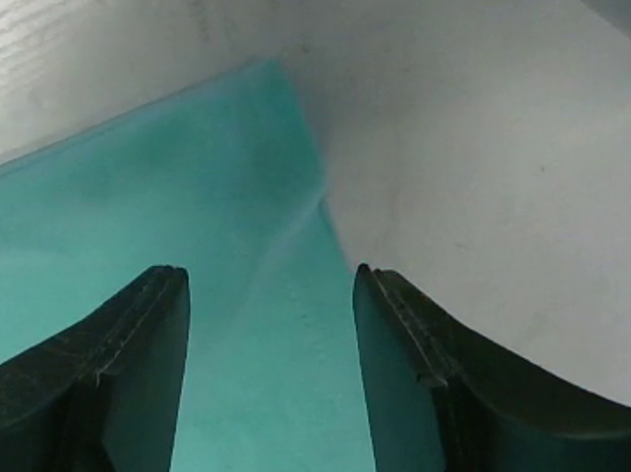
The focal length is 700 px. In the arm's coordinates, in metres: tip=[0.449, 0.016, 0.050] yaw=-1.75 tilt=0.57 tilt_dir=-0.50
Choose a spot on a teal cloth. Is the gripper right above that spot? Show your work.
Teal cloth: at (203, 180)
Where the gripper would land: (231, 204)
Gap right in the image ≈ -0.007 m
Gap up in the image ≈ 0.007 m
Image right, in the arm's axes = (cos(yaw), sin(yaw)) = (cos(-1.75), sin(-1.75)) = (-0.178, -0.984)
Image up, in the arm's axes = (-sin(yaw), cos(yaw)) = (0.984, -0.178)
Move = gap right * image right + gap up * image up = -0.007 * (-0.178, -0.984) + 0.007 * (0.984, -0.178) = (0.008, 0.006) m
Target = tip + move = (0.449, 0.016) + (0.008, 0.006) = (0.457, 0.022) m
Distance to move = sqrt(0.008^2 + 0.006^2) = 0.010 m
Lined up (within 0.02 m)? 0.010 < 0.02, so yes
